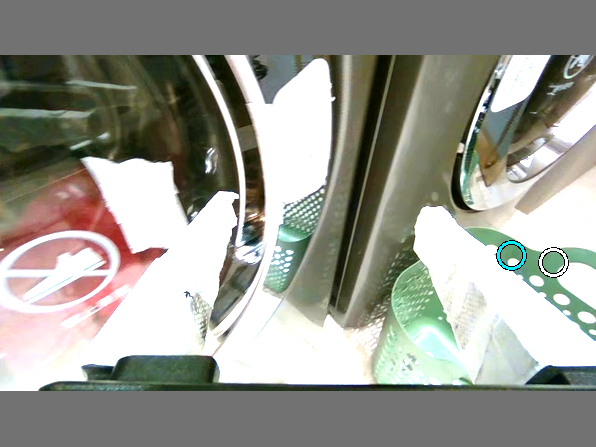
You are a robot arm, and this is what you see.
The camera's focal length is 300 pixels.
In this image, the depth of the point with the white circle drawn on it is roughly 45 cm.
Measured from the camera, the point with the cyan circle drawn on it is 49 cm away.
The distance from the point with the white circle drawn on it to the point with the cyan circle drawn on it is 5 cm.
